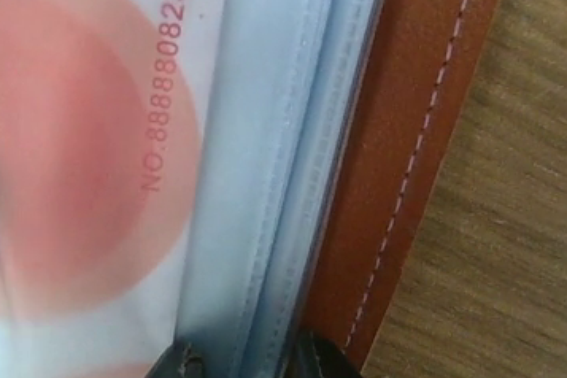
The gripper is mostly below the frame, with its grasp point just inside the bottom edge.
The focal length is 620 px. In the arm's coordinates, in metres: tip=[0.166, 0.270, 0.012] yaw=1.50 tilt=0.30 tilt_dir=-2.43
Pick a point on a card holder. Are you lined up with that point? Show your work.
Card holder: at (421, 65)
Going straight down, the gripper lands at: (251, 376)
Offset right in the picture ≈ 0.023 m
Offset up in the picture ≈ 0.047 m
Picture right, in the arm's axes = (cos(yaw), sin(yaw)) = (cos(1.50), sin(1.50)) = (0.071, 0.997)
Picture up, in the arm's axes = (-sin(yaw), cos(yaw)) = (-0.997, 0.071)
Move = offset right * picture right + offset up * picture up = 0.023 * (0.071, 0.997) + 0.047 * (-0.997, 0.071) = (-0.045, 0.026) m
New position = tip + move = (0.166, 0.270) + (-0.045, 0.026) = (0.121, 0.296) m
Length of the move = sqrt((-0.045)^2 + 0.026^2) = 0.052 m
Lined up (within 0.02 m)? 0.052 >= 0.02, so no
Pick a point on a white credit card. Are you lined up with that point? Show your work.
White credit card: at (24, 97)
Going straight down, the gripper lands at: (251, 376)
Offset right in the picture ≈ -0.027 m
Offset up in the picture ≈ 0.044 m
Picture right, in the arm's axes = (cos(yaw), sin(yaw)) = (cos(1.50), sin(1.50)) = (0.071, 0.997)
Picture up, in the arm's axes = (-sin(yaw), cos(yaw)) = (-0.997, 0.071)
Move = offset right * picture right + offset up * picture up = -0.027 * (0.071, 0.997) + 0.044 * (-0.997, 0.071) = (-0.046, -0.024) m
New position = tip + move = (0.166, 0.270) + (-0.046, -0.024) = (0.120, 0.246) m
Length of the move = sqrt((-0.046)^2 + (-0.024)^2) = 0.052 m
Lined up (within 0.02 m)? 0.052 >= 0.02, so no
